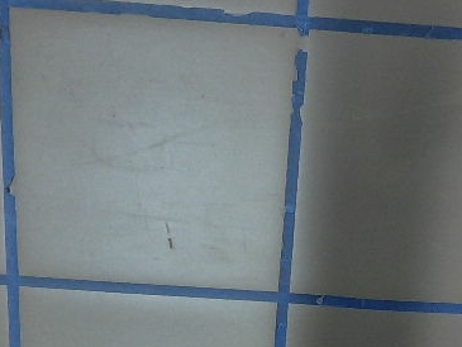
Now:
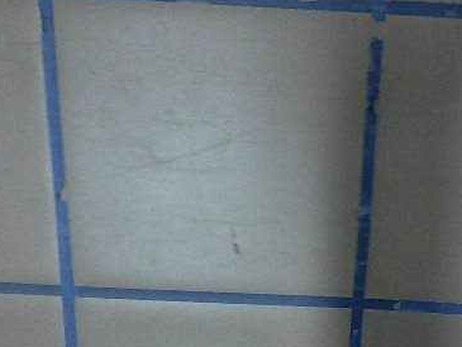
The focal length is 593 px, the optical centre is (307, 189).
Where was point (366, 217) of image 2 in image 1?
[291, 216]
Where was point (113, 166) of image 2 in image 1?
[58, 162]
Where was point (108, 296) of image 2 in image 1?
[50, 286]
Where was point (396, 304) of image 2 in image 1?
[319, 299]
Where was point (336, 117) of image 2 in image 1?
[263, 122]
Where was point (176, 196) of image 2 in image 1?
[116, 192]
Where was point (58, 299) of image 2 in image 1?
[4, 288]
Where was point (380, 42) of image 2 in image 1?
[304, 54]
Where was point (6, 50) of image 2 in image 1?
out of view
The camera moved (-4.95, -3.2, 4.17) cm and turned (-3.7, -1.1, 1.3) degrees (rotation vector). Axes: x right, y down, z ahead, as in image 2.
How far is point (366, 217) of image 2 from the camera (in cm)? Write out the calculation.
Same point in image 1: (291, 216)
Lens distortion: small
Corrected for the turn = (291, 216) rotated by (3.7, 1.1, -1.3) degrees = (303, 178)
Disparity in x = 303 - 366 = -63 px
Pixels from centre = 303 - 307 = -4 px
Depth = (focal length × move right - pixels from centre × move ahead) / disparity = (593 × (-4.95) - (-4) × 4.17) / (-63) = (-2935.35 - (-16.68)) / (-63) = -2918.67 / (-63) = 46.3 cm
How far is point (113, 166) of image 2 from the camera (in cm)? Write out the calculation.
Same point in image 1: (58, 162)
Lens distortion: small
Corrected for the turn = (58, 162) rotated by (3.7, 1.1, -1.3) degrees = (69, 129)
Disparity in x = 69 - 113 = -44 px
Pixels from centre = 69 - 307 = -238 px
Depth = (focal length × move right - pixels from centre × move ahead) / disparity = (593 × (-4.95) - (-238) × 4.17) / (-44) = (-2935.35 - (-992.46)) / (-44) = -1942.89 / (-44) = 44.2 cm
